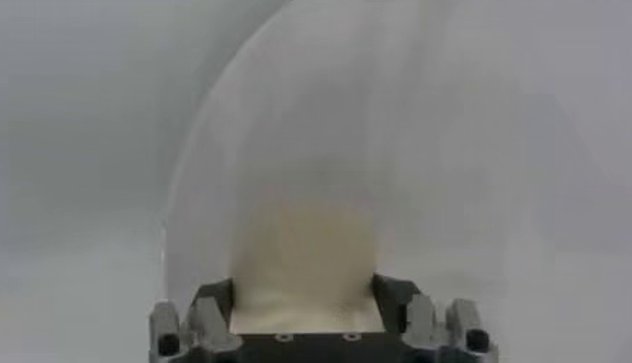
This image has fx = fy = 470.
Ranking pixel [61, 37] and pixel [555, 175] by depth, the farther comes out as pixel [555, 175].
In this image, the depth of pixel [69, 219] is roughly 223 millimetres.
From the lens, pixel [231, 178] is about 228 millimetres away.
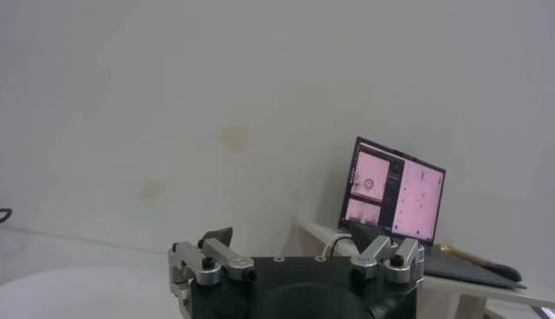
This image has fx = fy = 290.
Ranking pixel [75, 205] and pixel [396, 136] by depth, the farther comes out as pixel [396, 136].
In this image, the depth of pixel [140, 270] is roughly 530 millimetres.
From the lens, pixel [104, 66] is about 641 millimetres away.
